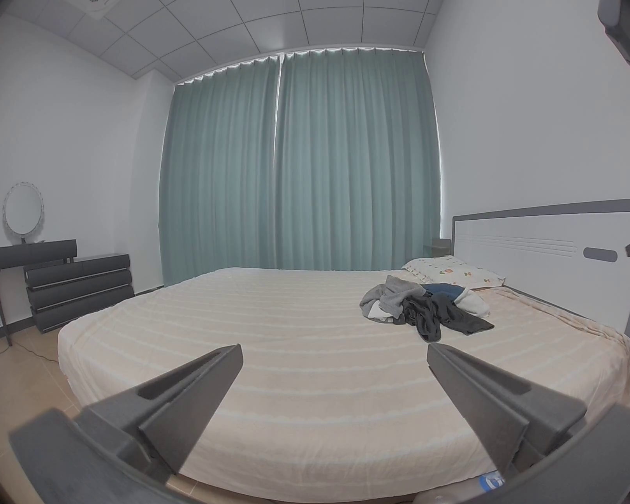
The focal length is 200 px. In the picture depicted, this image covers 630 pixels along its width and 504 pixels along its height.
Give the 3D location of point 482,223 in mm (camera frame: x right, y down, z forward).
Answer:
(1098, -185, 1061)

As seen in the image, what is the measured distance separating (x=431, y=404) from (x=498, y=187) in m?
1.275

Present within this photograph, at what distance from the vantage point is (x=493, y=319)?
567 millimetres

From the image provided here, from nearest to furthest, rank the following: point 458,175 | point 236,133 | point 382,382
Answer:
1. point 382,382
2. point 458,175
3. point 236,133

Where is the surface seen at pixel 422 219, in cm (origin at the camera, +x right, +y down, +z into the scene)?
(106.7, -33.0, 183.0)

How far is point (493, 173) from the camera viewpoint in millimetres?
931

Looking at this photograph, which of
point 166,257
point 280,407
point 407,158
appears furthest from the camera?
point 166,257

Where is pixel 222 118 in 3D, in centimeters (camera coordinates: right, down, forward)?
(-112.0, -156.9, 201.9)

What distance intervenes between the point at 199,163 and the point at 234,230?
3.132ft

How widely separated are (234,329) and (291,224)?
147.1 centimetres

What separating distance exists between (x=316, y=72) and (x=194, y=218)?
7.181 ft

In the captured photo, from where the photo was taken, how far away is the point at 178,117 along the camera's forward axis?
2.112m

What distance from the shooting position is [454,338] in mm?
509

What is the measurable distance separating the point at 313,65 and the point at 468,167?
78.70 inches

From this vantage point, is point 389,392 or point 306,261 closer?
point 389,392

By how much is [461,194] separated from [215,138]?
2608 millimetres

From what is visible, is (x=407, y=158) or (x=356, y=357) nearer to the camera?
(x=356, y=357)

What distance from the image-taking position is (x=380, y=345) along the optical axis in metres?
0.535

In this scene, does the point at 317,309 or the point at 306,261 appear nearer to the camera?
the point at 317,309

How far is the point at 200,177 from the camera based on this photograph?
84.28 inches

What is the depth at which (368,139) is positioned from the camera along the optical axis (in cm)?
179.8

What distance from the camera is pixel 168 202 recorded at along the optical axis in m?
2.247

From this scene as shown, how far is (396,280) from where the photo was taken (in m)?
0.758
